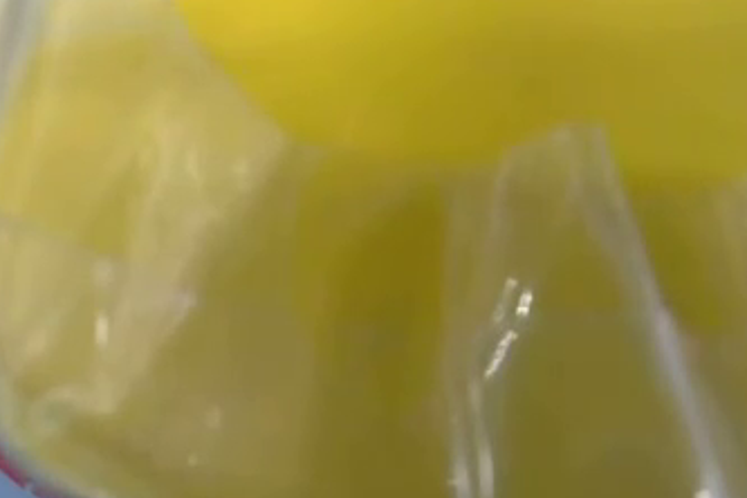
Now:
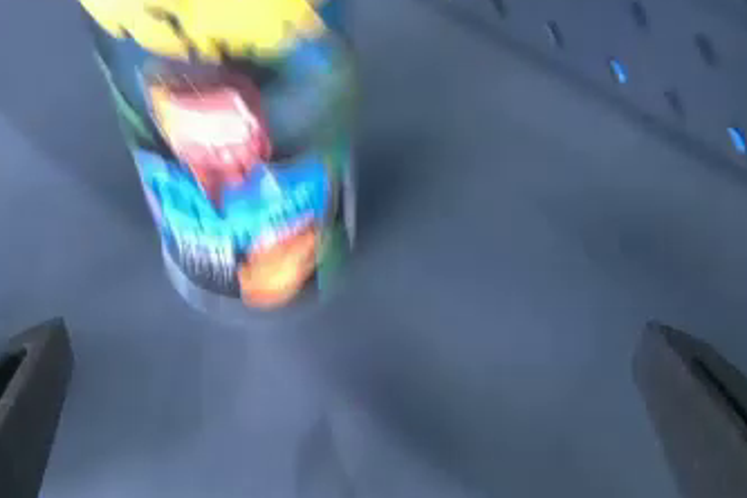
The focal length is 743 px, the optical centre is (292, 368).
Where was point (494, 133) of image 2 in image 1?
out of view
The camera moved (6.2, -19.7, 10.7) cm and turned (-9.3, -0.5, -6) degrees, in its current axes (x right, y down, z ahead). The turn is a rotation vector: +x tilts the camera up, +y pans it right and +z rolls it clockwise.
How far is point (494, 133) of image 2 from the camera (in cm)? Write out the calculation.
In image 1: out of view, so can't triangulate
Depth ≈ 27.3 cm
